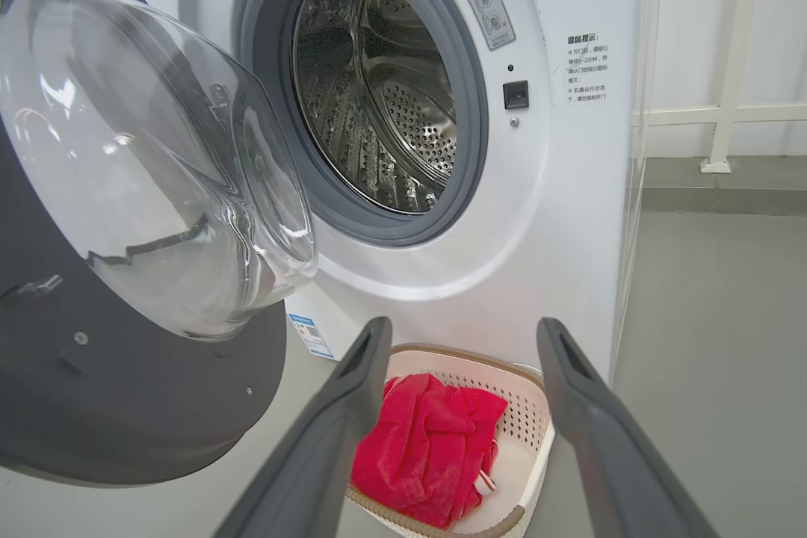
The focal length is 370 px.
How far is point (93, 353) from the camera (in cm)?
19.2
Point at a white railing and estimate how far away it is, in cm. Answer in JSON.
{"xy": [730, 113], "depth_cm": 98.1}
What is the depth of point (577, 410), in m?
0.079
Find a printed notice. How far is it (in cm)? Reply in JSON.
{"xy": [587, 53], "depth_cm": 27.7}
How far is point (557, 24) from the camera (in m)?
0.274
